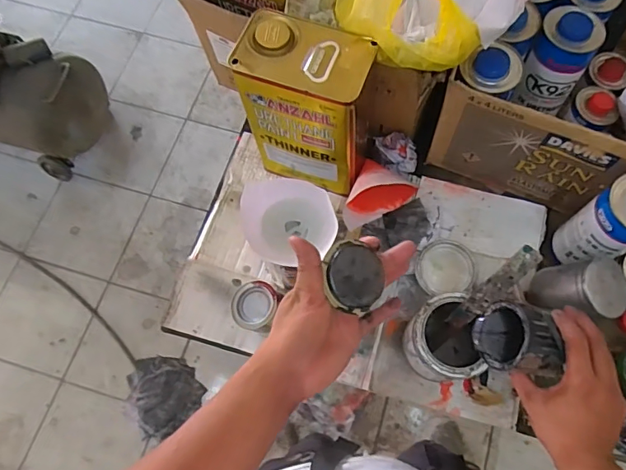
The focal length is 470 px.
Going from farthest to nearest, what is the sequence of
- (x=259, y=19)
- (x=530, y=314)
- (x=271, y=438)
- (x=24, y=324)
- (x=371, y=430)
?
1. (x=24, y=324)
2. (x=371, y=430)
3. (x=259, y=19)
4. (x=530, y=314)
5. (x=271, y=438)

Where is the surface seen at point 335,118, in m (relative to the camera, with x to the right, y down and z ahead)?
(0.030, -0.145, 0.581)

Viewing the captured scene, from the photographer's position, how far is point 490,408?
0.644 m

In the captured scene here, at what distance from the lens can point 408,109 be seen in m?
0.674

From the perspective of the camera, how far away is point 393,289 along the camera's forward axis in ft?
2.342

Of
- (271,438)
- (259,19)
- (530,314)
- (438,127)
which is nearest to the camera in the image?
(271,438)

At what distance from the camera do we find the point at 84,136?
141.3 centimetres

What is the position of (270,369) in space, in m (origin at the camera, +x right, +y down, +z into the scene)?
(-0.033, 0.109, 0.385)

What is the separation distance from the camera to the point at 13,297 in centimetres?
146.6

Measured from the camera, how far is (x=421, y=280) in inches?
27.96

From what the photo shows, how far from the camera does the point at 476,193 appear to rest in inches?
29.72

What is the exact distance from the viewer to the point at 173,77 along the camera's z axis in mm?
1722

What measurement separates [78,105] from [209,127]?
0.403m

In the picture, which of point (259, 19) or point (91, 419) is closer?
point (259, 19)

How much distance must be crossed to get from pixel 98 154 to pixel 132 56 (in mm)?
422

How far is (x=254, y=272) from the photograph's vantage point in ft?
2.415

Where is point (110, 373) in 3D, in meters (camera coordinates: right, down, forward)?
(-0.557, 0.385, 1.360)

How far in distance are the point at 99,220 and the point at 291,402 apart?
51.54 inches

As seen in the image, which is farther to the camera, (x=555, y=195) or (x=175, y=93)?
(x=175, y=93)

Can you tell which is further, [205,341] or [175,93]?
[175,93]

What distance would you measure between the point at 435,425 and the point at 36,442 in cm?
106.4

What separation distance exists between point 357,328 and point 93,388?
1.171 m

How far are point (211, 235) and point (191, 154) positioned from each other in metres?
0.929
